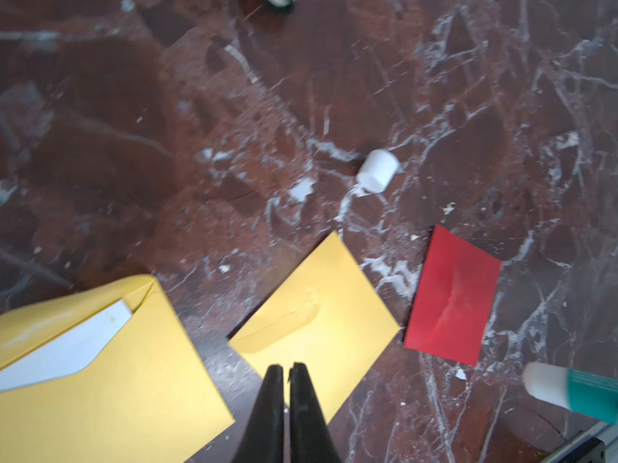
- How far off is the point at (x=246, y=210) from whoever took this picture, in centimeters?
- Roughly 18.0 cm.
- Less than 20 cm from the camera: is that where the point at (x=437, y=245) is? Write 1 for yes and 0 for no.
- 0
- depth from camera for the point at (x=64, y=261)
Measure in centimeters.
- 13.5 cm, roughly.
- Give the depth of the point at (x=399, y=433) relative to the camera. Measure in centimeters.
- 24.9 cm.
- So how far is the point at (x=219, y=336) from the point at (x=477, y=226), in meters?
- Roughly 0.272 m.
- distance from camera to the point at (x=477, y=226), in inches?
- The point at (x=477, y=226) sits about 11.3 in away.
